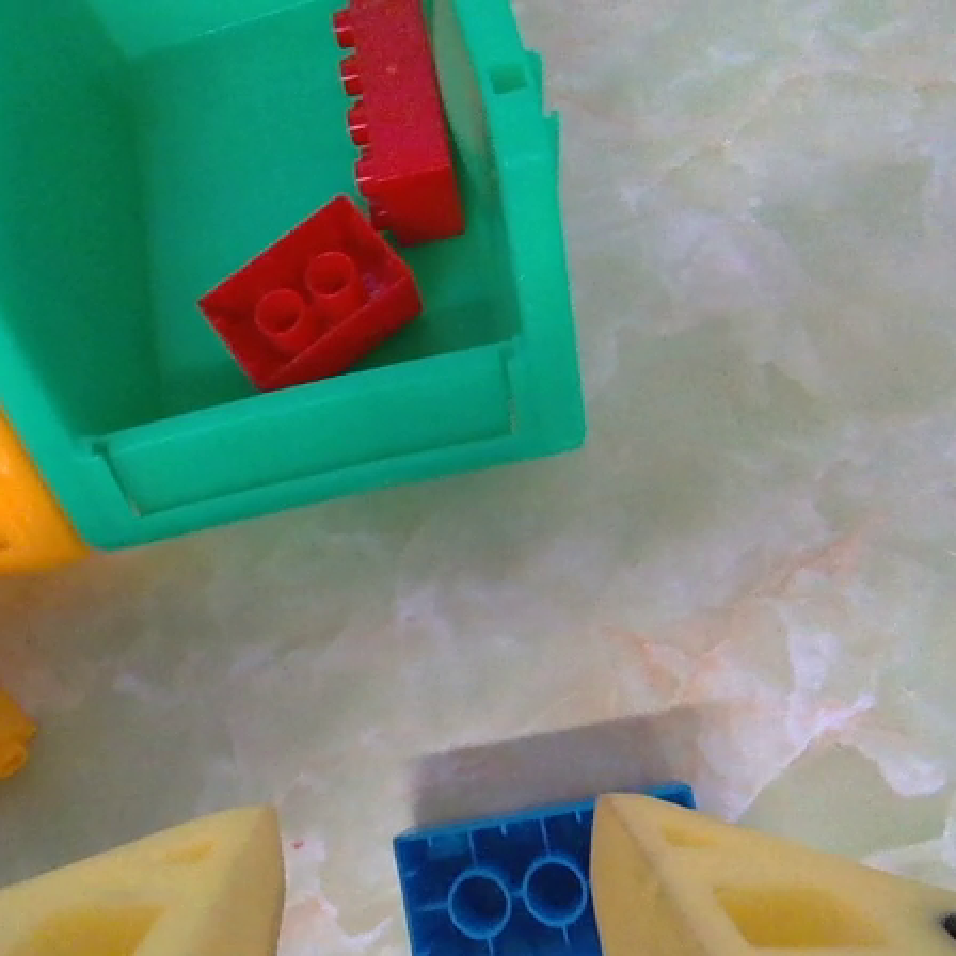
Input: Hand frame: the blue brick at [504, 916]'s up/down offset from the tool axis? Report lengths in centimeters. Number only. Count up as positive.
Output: -7.7
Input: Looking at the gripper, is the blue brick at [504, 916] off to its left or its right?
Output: right
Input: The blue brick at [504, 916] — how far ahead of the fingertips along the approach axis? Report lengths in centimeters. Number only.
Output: 5.3
